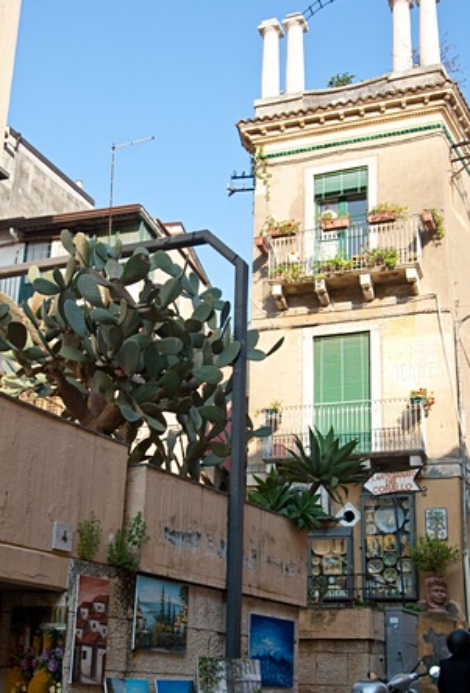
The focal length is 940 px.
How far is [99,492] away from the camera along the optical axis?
26.0 feet

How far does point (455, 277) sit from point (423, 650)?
8433mm

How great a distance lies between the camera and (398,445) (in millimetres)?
19727

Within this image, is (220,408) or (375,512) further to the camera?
(375,512)

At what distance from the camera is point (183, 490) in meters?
9.11

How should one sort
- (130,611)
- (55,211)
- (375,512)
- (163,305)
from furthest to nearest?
(55,211), (375,512), (163,305), (130,611)

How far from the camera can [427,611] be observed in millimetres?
17973

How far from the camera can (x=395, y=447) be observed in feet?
64.8

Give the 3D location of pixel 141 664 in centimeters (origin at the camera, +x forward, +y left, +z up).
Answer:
(790, 80, -271)

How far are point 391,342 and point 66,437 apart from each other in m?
14.1

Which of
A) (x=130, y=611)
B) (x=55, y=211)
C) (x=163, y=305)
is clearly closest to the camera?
(x=130, y=611)

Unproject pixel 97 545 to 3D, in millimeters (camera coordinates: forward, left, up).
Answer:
(7689, 1134, -1642)

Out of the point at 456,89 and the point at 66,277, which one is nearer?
the point at 66,277

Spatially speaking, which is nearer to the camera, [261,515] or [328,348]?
[261,515]

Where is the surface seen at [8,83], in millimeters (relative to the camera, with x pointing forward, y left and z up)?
(11854, 2816, 3266)

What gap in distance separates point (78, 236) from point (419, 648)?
978 centimetres

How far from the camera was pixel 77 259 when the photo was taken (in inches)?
398

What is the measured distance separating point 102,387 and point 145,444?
1138 mm

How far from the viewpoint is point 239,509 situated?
977 centimetres

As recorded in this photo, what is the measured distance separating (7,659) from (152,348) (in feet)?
12.0

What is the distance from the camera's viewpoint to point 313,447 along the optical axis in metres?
13.3

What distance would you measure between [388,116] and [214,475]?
9193 millimetres

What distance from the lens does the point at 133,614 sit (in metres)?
7.94
